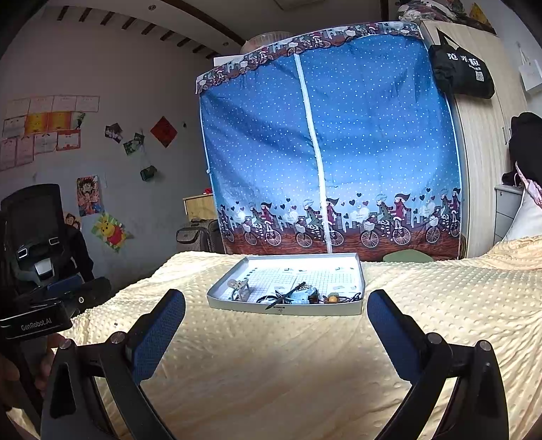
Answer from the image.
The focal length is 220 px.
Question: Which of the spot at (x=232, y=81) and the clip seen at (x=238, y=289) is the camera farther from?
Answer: The spot at (x=232, y=81) is the farther one.

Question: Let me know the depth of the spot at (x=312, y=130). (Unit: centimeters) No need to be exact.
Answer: It's 105 centimeters away.

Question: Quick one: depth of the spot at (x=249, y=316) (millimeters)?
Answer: Close to 420 millimeters.

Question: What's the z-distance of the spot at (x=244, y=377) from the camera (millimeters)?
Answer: Approximately 252 millimeters.

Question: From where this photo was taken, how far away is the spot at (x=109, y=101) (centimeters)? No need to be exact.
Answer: Somewhere near 165 centimeters.

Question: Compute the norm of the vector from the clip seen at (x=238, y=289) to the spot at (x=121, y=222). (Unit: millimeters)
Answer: Close to 2055 millimeters.

